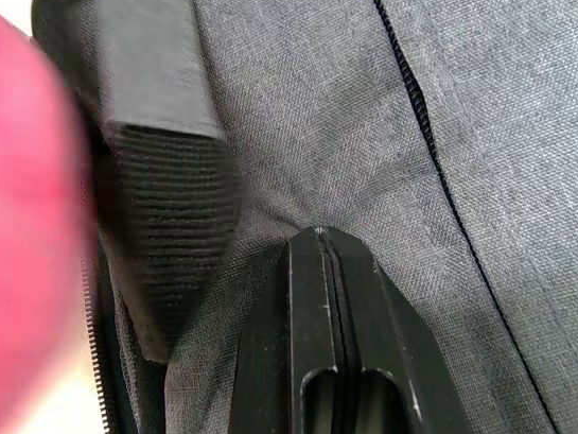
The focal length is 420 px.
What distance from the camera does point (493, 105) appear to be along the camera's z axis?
0.083 metres

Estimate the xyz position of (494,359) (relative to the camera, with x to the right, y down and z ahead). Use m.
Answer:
(0.040, 0.028, 0.081)

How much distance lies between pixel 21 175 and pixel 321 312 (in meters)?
0.055

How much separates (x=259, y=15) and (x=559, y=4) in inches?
2.47

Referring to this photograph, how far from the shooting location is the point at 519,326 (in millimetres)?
80

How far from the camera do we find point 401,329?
0.066 m

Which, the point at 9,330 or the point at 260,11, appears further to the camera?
the point at 260,11

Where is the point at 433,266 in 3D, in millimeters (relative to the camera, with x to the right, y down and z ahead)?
(30, 10, 88)

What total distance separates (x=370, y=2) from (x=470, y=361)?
0.255ft

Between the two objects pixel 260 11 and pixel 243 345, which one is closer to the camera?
pixel 243 345

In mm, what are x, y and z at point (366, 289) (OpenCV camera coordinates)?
(13, 12, 69)

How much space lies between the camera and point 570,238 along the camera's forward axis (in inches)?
3.08

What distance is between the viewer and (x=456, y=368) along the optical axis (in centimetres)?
8.2

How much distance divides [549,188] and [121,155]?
80mm

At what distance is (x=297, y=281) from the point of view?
7.1 cm

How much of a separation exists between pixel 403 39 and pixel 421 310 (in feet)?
0.187

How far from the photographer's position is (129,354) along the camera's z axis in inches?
3.60

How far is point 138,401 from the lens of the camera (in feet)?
0.300

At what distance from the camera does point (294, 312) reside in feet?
0.216

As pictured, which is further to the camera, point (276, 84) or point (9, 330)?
point (276, 84)
